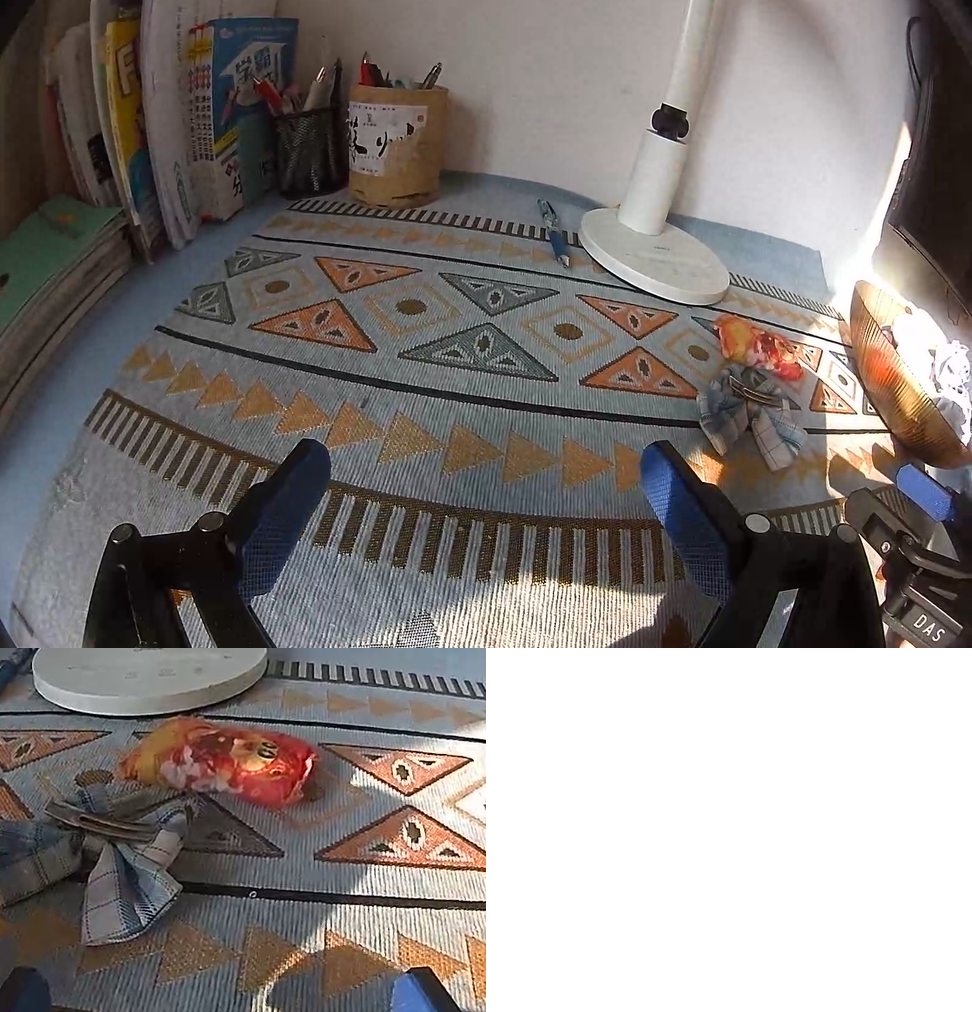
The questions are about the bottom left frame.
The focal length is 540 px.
Query: Planning a pinch grasp on the orange snack packet near <218, 762>: how wide is it? Give it in mm.
Result: 32mm
Query: Longest side of the orange snack packet near <218, 762> — how long? Give it in mm.
Result: 82mm
Query: I'd like the distance from the camera to the blue pen near <14, 661>. Give it in mm.
Result: 352mm
